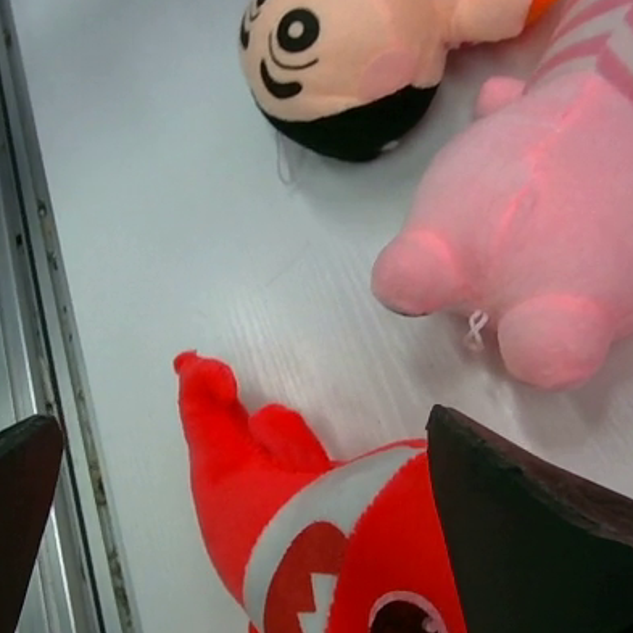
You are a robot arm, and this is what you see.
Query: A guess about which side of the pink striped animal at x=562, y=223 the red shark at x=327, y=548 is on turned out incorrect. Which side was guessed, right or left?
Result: right
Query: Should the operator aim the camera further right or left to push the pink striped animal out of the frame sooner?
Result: left
